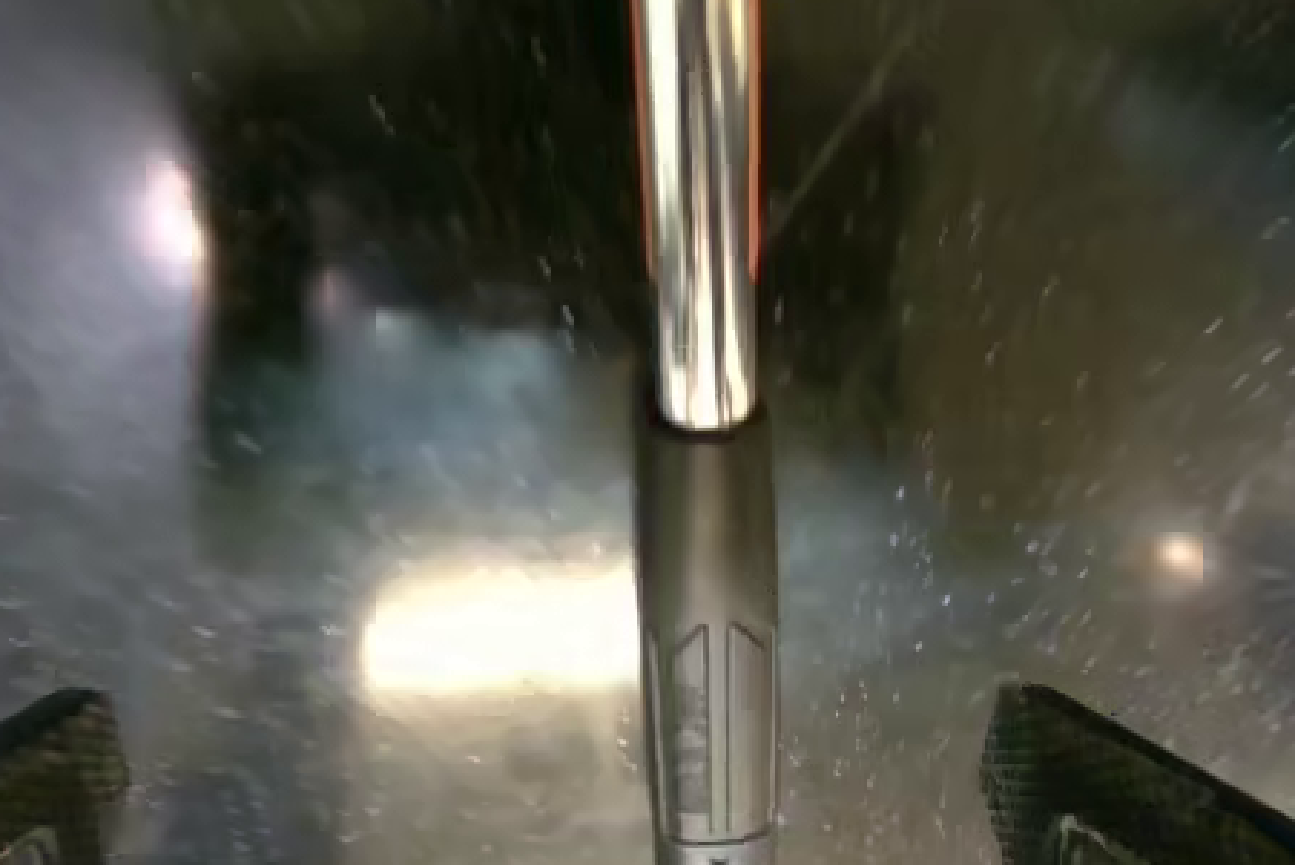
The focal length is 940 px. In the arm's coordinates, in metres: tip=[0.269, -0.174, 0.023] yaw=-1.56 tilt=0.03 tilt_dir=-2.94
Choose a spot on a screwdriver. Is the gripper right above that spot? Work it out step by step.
Screwdriver: pixel (702, 642)
Going straight down, the gripper lands at: (558, 584)
Gap right in the picture ≈ 0.016 m
Gap up in the picture ≈ 0.002 m
Picture right, in the arm's axes = (cos(yaw), sin(yaw)) = (cos(-1.56), sin(-1.56)) = (0.011, -1.000)
Picture up, in the arm's axes = (-sin(yaw), cos(yaw)) = (1.000, 0.011)
Move = gap right × picture right + gap up × picture up = 0.016 × (0.011, -1.000) + 0.002 × (1.000, 0.011) = (0.002, -0.016) m
New position = tip + move = (0.269, -0.174) + (0.002, -0.016) = (0.271, -0.190) m
Length of the move = √(0.002² + (-0.016)²) = 0.016 m
Lined up (within 0.02 m)? 0.016 < 0.02, so yes
